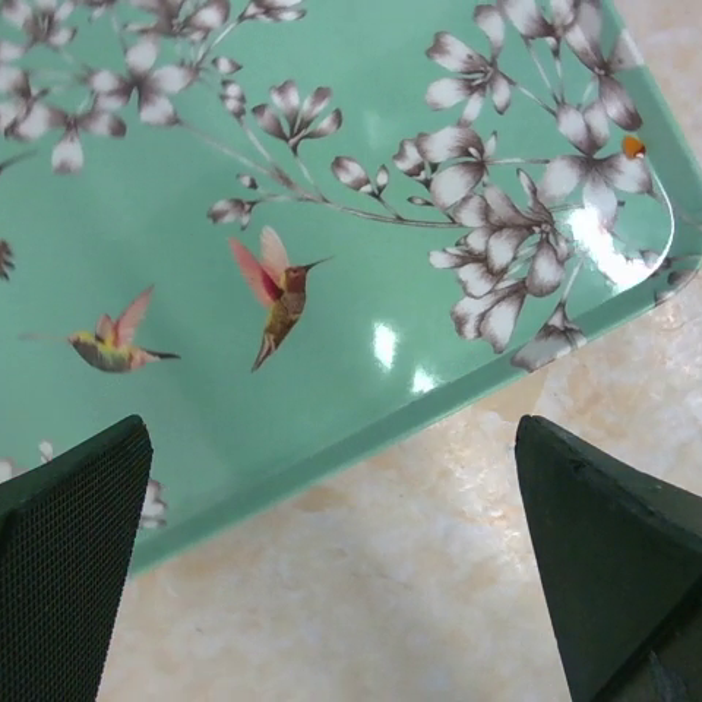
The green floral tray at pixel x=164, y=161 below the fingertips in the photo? No.
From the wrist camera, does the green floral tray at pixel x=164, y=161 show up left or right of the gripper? Left, that's it.
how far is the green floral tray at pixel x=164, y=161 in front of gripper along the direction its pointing That'd be 20.2cm.
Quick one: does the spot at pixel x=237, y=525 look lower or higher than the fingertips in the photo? The spot at pixel x=237, y=525 is lower in the photo.
